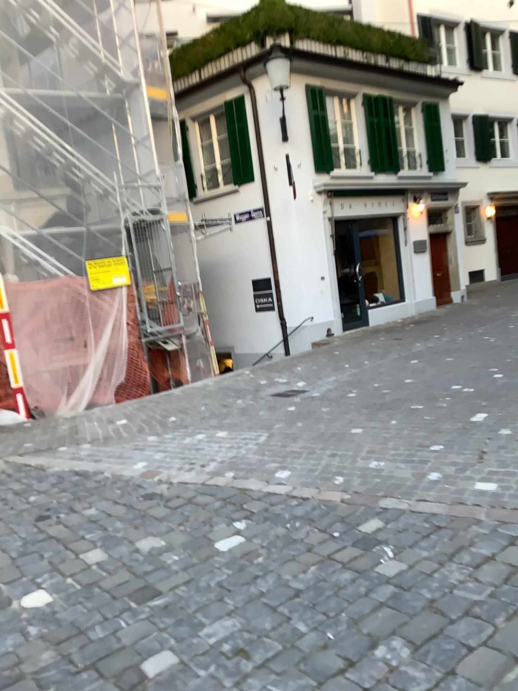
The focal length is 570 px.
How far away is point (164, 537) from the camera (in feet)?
11.0

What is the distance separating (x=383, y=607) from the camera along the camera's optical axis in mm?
2350

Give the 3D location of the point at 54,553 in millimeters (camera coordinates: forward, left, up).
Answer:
(3314, 1186, -1253)

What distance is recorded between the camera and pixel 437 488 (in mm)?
3490

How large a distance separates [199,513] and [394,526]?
1.25 metres

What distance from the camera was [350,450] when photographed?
14.7ft

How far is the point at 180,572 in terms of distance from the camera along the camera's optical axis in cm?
290

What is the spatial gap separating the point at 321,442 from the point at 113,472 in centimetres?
175

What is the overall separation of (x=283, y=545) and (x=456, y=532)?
2.94 feet

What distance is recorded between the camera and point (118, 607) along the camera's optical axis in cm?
263

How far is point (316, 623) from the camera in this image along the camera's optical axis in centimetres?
230

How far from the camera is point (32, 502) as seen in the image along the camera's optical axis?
13.9 feet

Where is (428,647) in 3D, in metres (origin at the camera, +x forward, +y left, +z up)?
(2.06, -0.62, -1.12)

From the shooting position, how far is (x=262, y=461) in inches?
179

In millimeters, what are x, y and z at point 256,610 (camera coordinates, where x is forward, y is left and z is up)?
(2453, 6, -1172)
